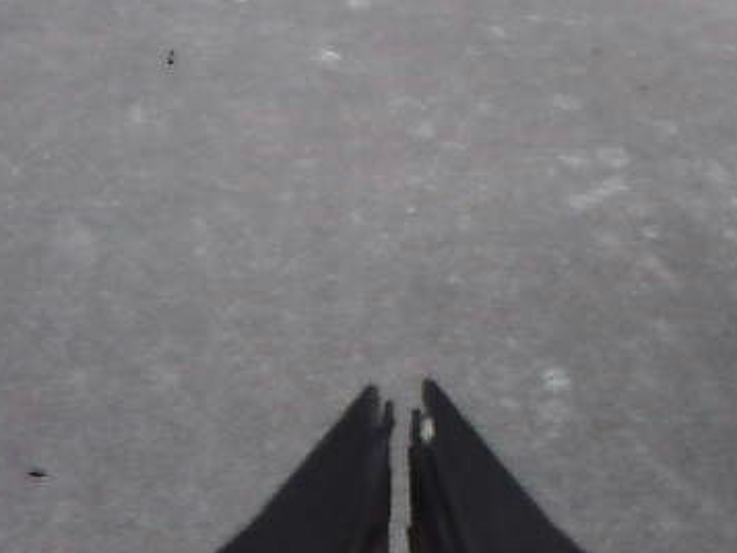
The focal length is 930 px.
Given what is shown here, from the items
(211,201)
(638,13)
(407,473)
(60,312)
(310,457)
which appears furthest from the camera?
(638,13)

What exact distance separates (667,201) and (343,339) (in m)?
0.17

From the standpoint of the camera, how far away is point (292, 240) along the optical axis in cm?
34.8

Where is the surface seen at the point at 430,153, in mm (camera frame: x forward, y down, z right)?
(408, -54, 27)

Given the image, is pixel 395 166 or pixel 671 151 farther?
pixel 671 151

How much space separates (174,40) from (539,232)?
8.79 inches

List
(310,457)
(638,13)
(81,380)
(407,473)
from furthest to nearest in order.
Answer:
1. (638,13)
2. (81,380)
3. (407,473)
4. (310,457)

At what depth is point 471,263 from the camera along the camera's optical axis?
1.140 feet

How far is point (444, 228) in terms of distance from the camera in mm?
363

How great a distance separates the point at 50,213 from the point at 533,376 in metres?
0.18

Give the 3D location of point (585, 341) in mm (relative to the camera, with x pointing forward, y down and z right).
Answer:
(318, 22, 73)

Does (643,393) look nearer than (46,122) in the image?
Yes

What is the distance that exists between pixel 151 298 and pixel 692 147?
0.858 feet

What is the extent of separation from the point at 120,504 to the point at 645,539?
0.14m

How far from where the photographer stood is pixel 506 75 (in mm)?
478

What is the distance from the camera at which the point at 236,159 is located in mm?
389

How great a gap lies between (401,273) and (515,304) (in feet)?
0.14

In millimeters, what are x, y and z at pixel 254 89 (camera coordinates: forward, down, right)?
(440, -89, -54)

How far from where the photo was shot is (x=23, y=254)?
0.33m

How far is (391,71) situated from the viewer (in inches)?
18.43

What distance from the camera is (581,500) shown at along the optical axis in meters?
0.27

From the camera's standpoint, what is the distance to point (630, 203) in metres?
0.39

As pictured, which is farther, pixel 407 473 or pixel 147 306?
pixel 147 306
